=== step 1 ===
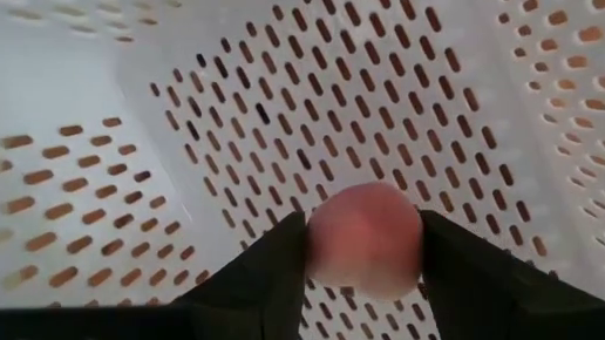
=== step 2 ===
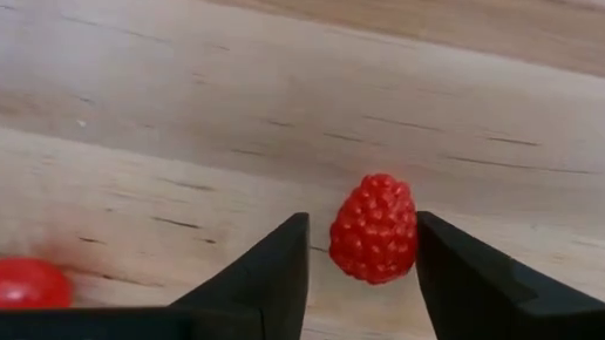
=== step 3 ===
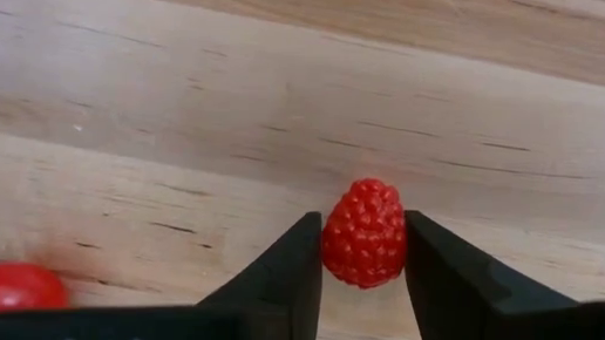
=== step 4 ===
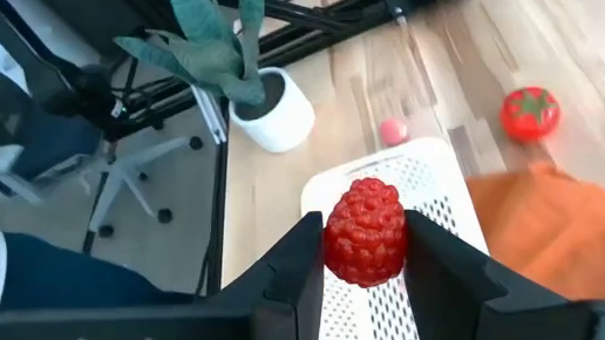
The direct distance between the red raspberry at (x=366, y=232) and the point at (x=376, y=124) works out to 40.4 cm.
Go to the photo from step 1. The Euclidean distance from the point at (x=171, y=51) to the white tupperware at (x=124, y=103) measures 2.7 cm.
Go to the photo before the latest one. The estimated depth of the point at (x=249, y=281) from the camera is 6.7 cm.
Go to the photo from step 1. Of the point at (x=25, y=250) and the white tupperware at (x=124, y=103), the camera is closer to the point at (x=25, y=250).
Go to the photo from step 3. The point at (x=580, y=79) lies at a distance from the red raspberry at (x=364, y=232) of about 7.1 cm.
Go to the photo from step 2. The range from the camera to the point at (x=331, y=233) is 10.1 cm.
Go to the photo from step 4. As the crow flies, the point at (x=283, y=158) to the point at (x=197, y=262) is 125.0 cm.
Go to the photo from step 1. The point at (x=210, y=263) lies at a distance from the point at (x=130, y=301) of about 3.7 cm.
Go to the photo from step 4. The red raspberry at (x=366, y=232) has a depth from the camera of 9.3 cm.
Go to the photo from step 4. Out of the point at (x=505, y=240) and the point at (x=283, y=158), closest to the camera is the point at (x=505, y=240).
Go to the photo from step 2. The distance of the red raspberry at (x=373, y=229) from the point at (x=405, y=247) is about 1.0 cm.
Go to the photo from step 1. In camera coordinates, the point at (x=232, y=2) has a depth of 12.9 cm.
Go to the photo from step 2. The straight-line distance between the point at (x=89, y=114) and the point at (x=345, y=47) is 7.5 cm.
